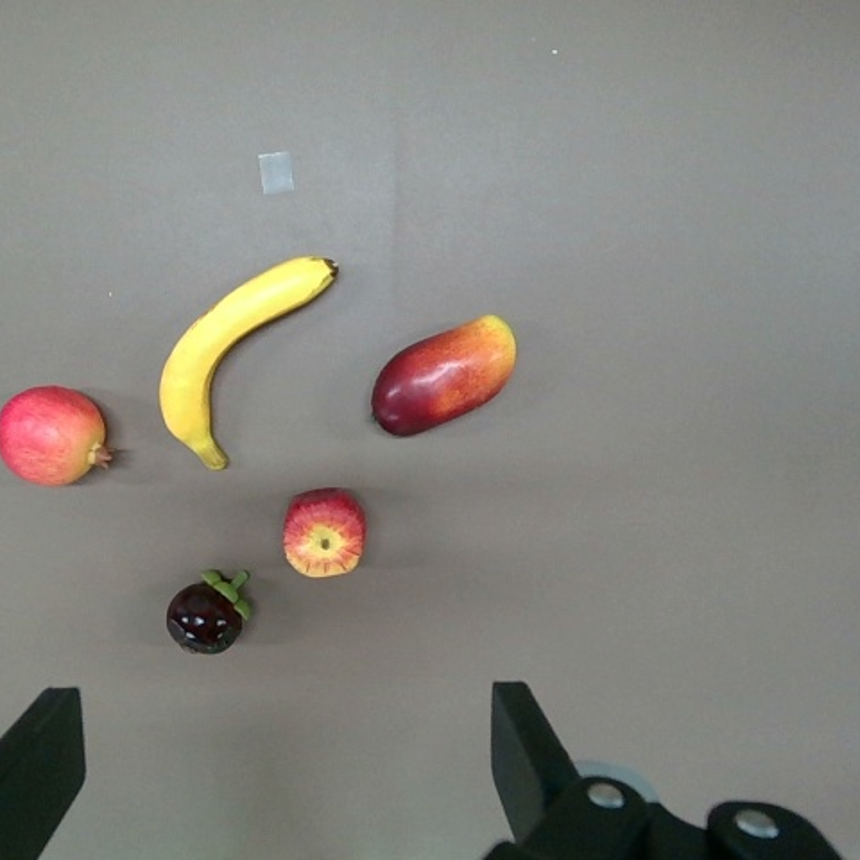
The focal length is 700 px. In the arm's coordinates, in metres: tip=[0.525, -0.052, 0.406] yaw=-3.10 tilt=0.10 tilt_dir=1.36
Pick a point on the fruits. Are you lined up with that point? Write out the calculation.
Fruits: at (205, 619)
Going straight down, the gripper lands at: (335, 422)
Error right in the image ≈ -0.103 m
Error up in the image ≈ -0.146 m
Image right, in the arm's axes = (cos(yaw), sin(yaw)) = (cos(-3.10), sin(-3.10)) = (-0.999, -0.042)
Image up, in the arm's axes = (-sin(yaw), cos(yaw)) = (0.042, -0.999)
Move = error right × image right + error up × image up = -0.103 × (-0.999, -0.042) + (-0.146) × (0.042, -0.999) = (0.097, 0.150) m
Target = tip + move = (0.525, -0.052) + (0.097, 0.150) = (0.622, 0.098) m
Length of the move = √(0.097² + 0.150²) = 0.179 m
Lined up (within 0.02 m)? 0.179 ≥ 0.02, so no
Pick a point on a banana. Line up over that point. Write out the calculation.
Banana: at (226, 346)
Going straight down, the gripper lands at: (335, 422)
Error right in the image ≈ -0.080 m
Error up in the image ≈ 0.064 m
Image right, in the arm's axes = (cos(yaw), sin(yaw)) = (cos(-3.10), sin(-3.10)) = (-0.999, -0.042)
Image up, in the arm's axes = (-sin(yaw), cos(yaw)) = (0.042, -0.999)
Move = error right × image right + error up × image up = -0.080 × (-0.999, -0.042) + 0.064 × (0.042, -0.999) = (0.083, -0.061) m
Target = tip + move = (0.525, -0.052) + (0.083, -0.061) = (0.608, -0.113) m
Length of the move = √(0.083² + (-0.061)²) = 0.103 m
Lined up before the move (within 0.02 m)? 0.103 ≥ 0.02, so no
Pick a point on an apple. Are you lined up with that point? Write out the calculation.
Apple: at (323, 533)
Going straight down, the gripper lands at: (335, 422)
Error right in the image ≈ -0.009 m
Error up in the image ≈ -0.074 m
Image right, in the arm's axes = (cos(yaw), sin(yaw)) = (cos(-3.10), sin(-3.10)) = (-0.999, -0.042)
Image up, in the arm's axes = (-sin(yaw), cos(yaw)) = (0.042, -0.999)
Move = error right × image right + error up × image up = -0.009 × (-0.999, -0.042) + (-0.074) × (0.042, -0.999) = (0.006, 0.074) m
Target = tip + move = (0.525, -0.052) + (0.006, 0.074) = (0.531, 0.022) m
Length of the move = √(0.006² + 0.074²) = 0.074 m
Lined up (within 0.02 m)? 0.074 ≥ 0.02, so no
